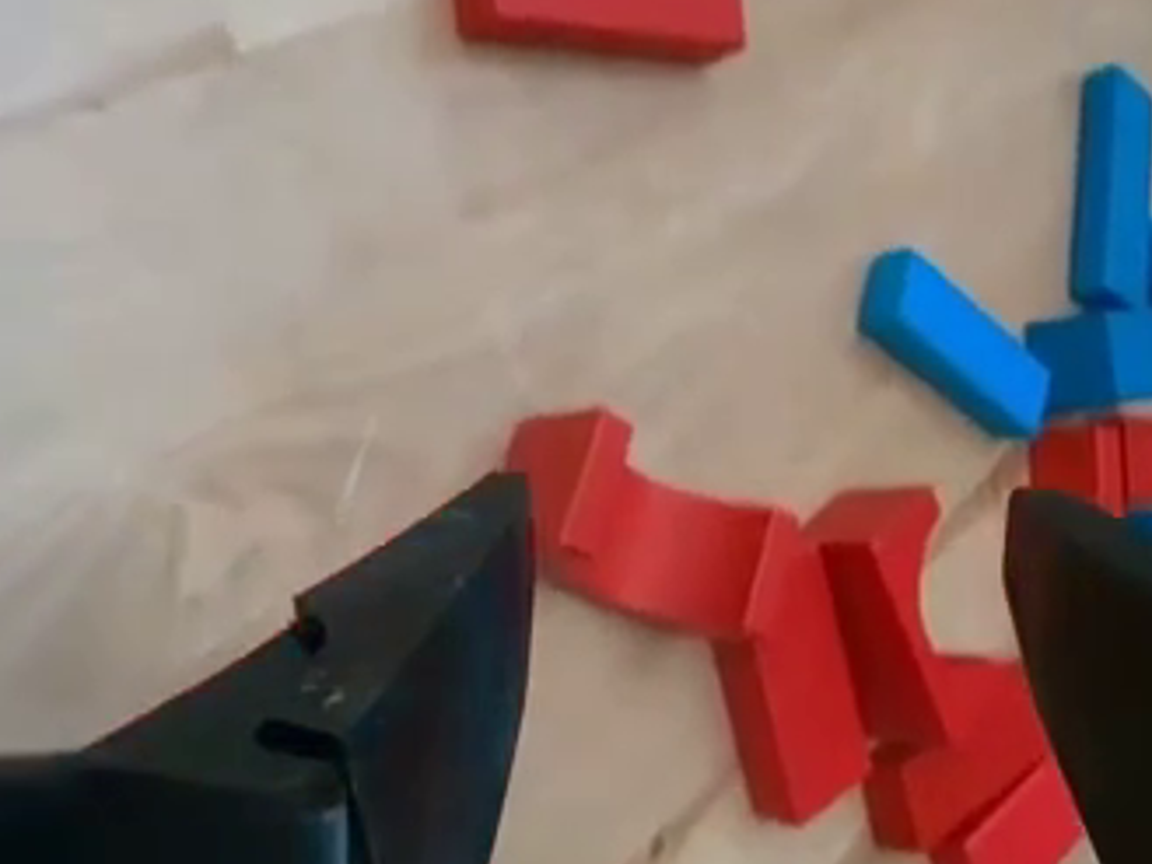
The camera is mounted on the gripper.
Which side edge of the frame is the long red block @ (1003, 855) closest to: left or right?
Right

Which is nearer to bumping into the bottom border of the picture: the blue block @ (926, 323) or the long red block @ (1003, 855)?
The long red block

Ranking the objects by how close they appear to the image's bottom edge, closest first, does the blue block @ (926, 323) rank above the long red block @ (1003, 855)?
No

